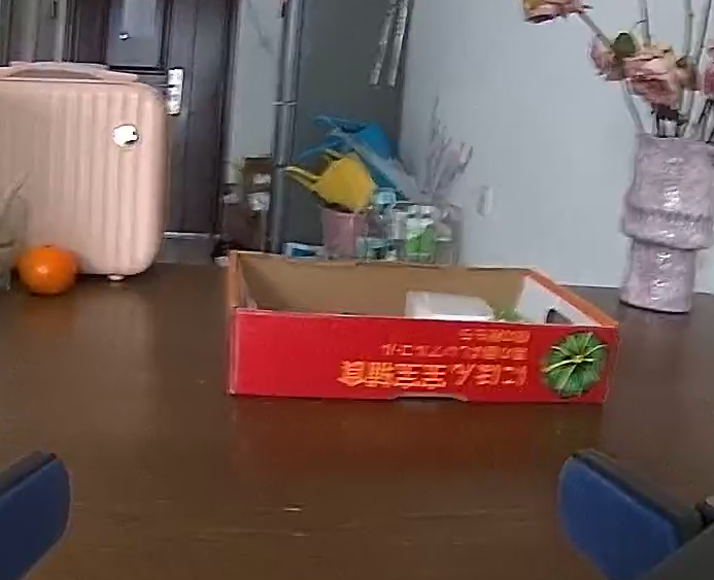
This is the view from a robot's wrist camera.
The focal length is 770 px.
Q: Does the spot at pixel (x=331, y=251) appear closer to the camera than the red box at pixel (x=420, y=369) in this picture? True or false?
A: false
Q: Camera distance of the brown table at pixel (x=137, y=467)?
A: 0.46 metres
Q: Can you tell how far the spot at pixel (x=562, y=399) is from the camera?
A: 0.63 metres
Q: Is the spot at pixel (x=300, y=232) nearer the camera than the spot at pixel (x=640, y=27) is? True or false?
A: false
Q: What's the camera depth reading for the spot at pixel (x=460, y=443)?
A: 0.55 metres
